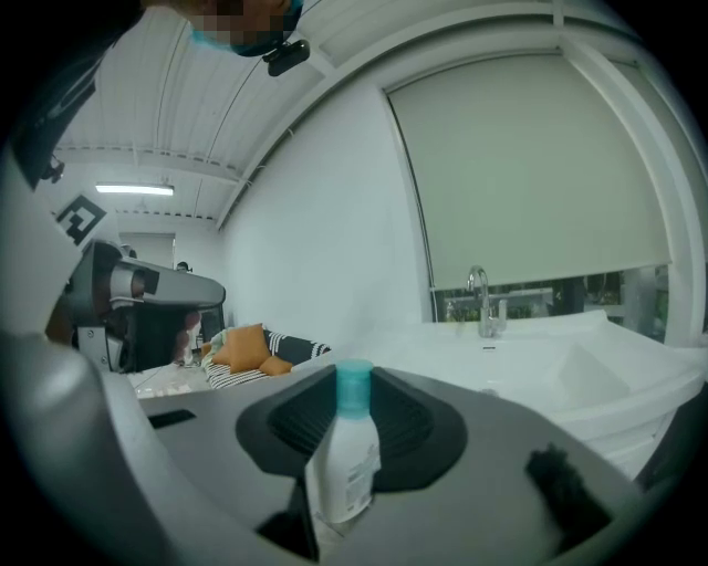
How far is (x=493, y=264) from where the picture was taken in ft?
2.082

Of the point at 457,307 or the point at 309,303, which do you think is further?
the point at 309,303

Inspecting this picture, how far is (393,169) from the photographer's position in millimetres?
740

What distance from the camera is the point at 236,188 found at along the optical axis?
191.6 centimetres

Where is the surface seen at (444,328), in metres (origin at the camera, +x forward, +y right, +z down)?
(0.611, 0.347, 0.185)

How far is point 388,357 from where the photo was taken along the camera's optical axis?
0.530 meters

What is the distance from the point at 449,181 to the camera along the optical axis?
0.727 m

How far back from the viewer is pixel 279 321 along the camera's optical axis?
143.2 centimetres

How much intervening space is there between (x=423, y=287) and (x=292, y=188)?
1.324 metres

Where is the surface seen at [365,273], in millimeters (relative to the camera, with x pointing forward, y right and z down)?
(857, 42, -48)

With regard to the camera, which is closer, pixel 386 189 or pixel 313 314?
pixel 386 189

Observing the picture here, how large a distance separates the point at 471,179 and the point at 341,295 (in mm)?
945

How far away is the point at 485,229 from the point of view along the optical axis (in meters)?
0.649

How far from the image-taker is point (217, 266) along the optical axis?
2833mm

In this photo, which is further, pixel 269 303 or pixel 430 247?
pixel 269 303

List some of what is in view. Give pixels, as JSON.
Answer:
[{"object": "teal-capped white bottle", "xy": [345, 469]}]

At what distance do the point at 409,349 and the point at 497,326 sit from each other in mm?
308

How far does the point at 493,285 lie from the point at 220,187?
350.7cm
